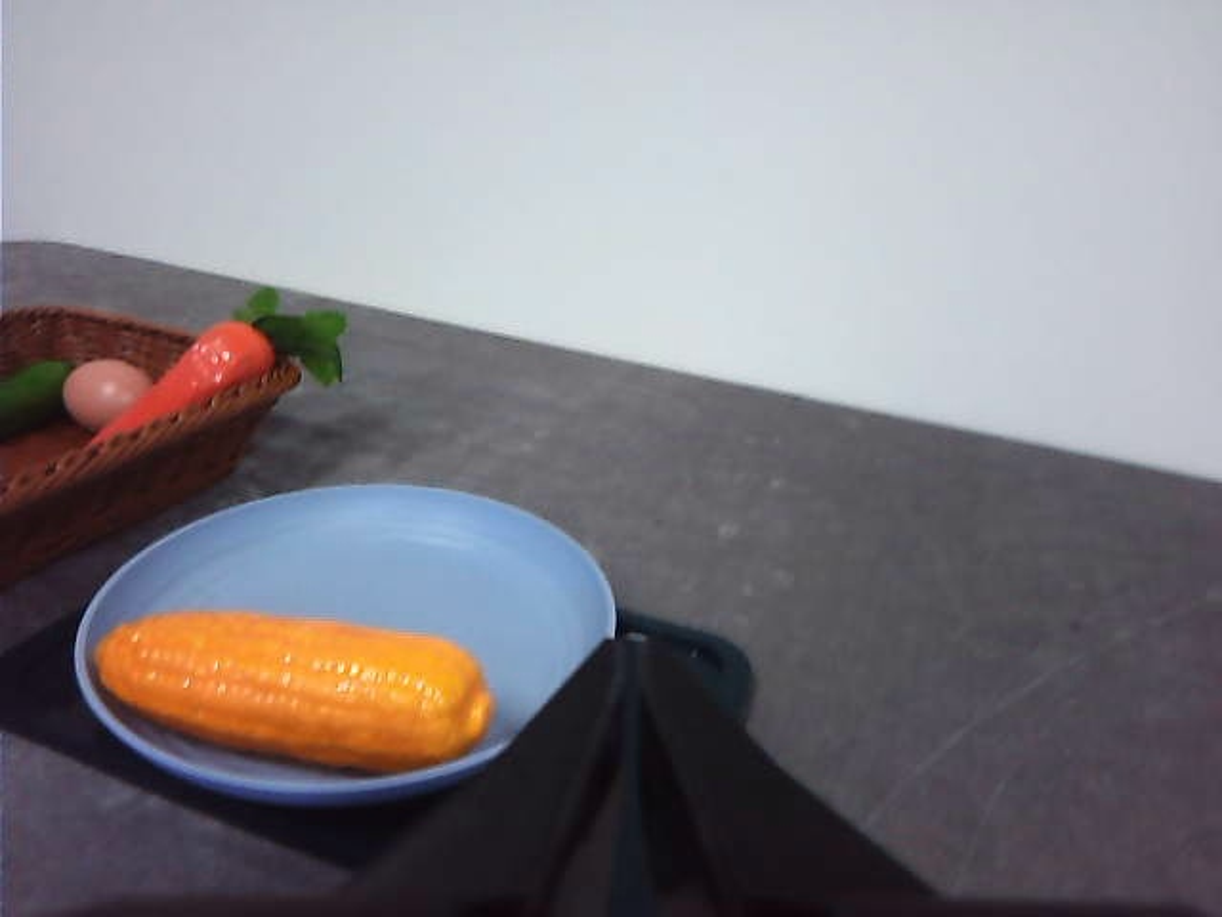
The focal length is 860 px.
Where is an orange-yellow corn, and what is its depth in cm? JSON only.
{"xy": [293, 684], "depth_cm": 27.6}
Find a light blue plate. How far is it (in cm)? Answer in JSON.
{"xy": [403, 554], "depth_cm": 41.9}
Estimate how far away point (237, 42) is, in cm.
78.0
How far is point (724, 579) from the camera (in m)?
0.455
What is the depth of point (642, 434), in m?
0.625
